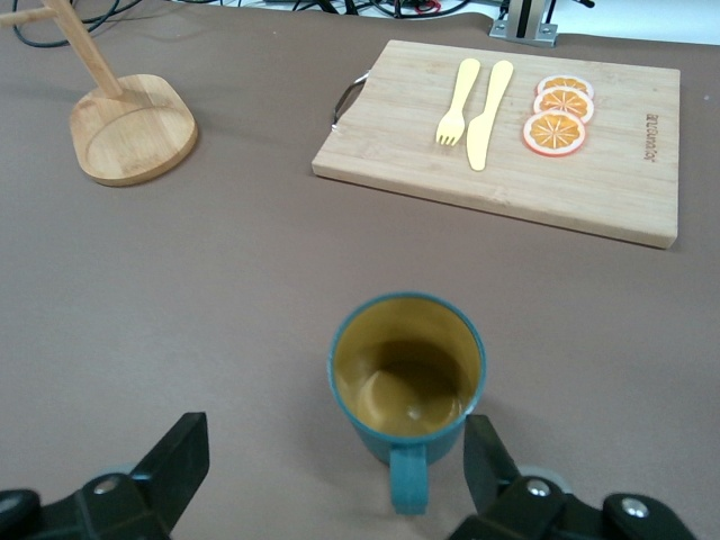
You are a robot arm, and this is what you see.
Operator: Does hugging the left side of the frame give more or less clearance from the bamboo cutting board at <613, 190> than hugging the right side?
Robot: More
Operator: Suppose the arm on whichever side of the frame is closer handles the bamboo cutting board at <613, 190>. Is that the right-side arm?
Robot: Yes
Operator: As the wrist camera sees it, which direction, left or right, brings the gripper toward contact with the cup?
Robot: Right
